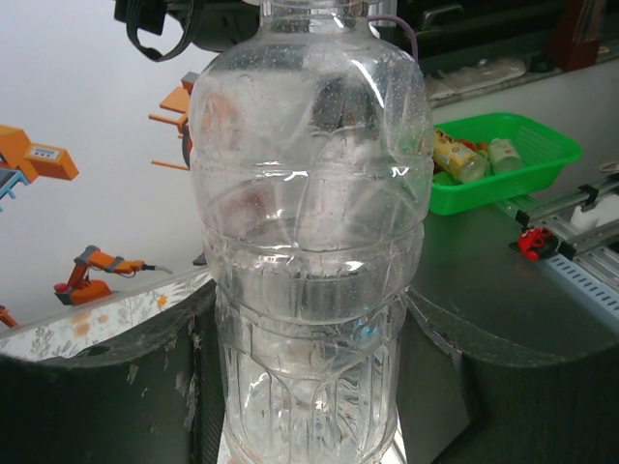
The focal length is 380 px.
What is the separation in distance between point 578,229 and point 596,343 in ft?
0.93

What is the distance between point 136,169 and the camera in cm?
67.9

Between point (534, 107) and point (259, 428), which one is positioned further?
point (534, 107)

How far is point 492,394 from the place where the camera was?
0.06m

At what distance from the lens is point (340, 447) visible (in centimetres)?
10.6

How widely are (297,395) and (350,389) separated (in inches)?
0.59

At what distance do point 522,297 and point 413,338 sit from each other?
0.65 m

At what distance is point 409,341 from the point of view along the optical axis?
0.10 m

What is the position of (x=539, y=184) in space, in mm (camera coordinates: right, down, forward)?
(532, -111, 856)

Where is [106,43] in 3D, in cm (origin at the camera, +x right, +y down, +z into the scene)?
(-29.3, -27.9, 55.2)

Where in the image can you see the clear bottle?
(309, 243)

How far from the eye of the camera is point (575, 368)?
0.04 m

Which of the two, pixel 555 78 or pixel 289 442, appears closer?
pixel 289 442

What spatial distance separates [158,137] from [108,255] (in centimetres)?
27.2

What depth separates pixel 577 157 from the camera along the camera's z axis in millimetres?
839

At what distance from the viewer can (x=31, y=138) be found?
1.936 feet

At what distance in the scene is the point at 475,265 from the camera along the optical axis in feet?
2.35

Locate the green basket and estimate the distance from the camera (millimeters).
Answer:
(484, 196), 815 millimeters

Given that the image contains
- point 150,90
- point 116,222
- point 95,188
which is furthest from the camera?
point 116,222
